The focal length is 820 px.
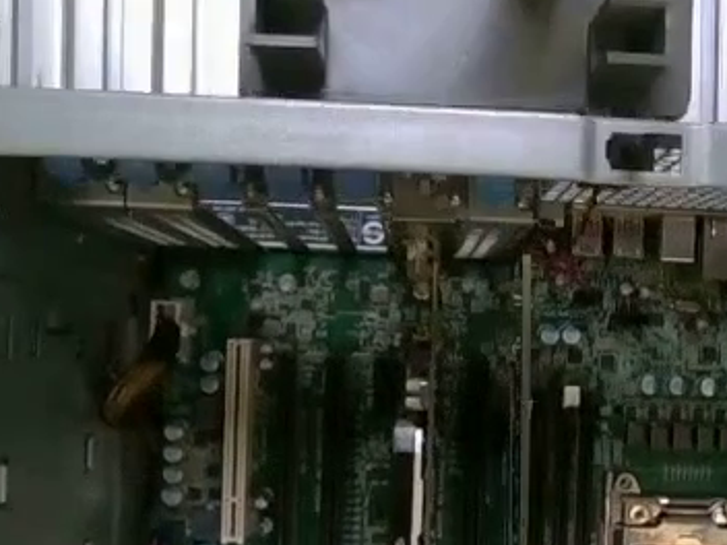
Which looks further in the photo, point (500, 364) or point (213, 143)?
point (500, 364)

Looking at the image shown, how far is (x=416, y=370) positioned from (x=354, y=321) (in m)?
0.070

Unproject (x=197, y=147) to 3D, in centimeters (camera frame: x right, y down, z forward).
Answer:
(-4.0, -3.0, 21.2)

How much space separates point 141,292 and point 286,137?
167mm

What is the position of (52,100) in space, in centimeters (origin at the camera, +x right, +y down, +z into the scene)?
(-7.6, -4.2, 21.4)

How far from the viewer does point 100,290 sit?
12.29 inches

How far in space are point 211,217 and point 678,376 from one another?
0.692 ft

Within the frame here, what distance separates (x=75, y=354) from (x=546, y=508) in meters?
0.199

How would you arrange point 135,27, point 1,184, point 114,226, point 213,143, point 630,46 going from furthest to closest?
point 135,27 → point 630,46 → point 114,226 → point 1,184 → point 213,143

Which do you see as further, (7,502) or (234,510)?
(234,510)

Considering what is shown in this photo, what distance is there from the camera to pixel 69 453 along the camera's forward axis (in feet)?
0.931

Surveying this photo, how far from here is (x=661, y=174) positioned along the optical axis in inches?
8.16

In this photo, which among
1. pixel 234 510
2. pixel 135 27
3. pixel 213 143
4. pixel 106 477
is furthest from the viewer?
pixel 135 27

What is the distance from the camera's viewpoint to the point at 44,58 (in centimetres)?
39.2

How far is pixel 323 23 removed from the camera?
0.375 m

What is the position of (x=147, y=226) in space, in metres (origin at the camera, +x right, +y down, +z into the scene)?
(-0.074, -0.015, 0.294)

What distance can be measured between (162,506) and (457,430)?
0.430 ft

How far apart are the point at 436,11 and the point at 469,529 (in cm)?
23.3

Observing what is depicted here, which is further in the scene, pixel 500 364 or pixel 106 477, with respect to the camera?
pixel 500 364

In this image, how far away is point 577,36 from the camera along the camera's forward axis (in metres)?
0.377

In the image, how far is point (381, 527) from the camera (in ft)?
1.136

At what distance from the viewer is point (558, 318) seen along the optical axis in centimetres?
35.2

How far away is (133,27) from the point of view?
15.43 inches
